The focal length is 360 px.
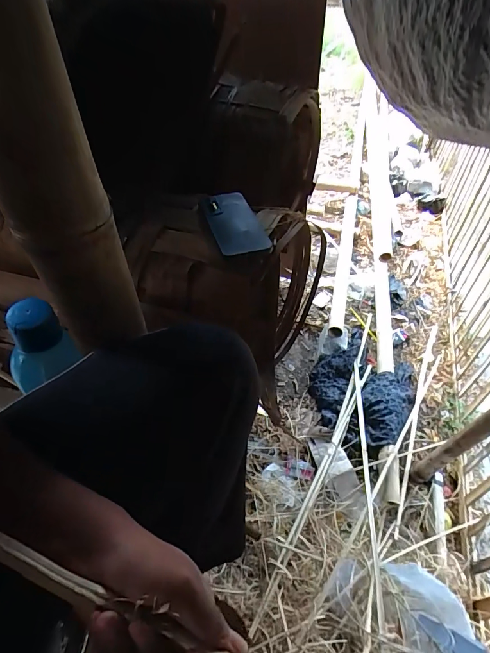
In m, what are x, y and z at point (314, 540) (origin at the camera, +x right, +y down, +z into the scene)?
(0.218, 0.669, 1.115)

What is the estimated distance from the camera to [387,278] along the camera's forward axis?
2.175 meters

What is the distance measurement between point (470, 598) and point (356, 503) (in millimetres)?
387

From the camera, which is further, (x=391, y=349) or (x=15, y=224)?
(x=391, y=349)

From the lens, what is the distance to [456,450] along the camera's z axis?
1014mm

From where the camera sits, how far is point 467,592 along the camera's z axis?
1045mm

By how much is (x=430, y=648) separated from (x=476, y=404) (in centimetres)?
82.4

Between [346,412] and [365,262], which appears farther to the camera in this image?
[365,262]

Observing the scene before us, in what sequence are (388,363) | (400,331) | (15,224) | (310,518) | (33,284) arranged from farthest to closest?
(400,331) > (388,363) > (310,518) > (33,284) > (15,224)

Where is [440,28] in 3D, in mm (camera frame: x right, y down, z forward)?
(454, -692, 829)

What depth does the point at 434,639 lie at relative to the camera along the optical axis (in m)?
0.848

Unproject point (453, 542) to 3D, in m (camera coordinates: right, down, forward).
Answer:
(0.687, 0.710, 1.173)

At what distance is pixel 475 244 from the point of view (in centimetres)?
200.5

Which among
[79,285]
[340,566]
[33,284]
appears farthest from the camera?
[340,566]

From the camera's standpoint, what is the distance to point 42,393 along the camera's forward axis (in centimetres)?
41.1

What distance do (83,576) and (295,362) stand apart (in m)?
1.440

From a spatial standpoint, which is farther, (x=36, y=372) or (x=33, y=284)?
(x=33, y=284)

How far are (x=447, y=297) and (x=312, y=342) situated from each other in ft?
3.001

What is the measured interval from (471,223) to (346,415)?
1583 millimetres

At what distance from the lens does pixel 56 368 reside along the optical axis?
1.455 feet

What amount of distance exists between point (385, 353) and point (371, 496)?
0.708 meters

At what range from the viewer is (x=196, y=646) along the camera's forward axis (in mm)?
236

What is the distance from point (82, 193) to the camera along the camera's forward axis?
278 millimetres
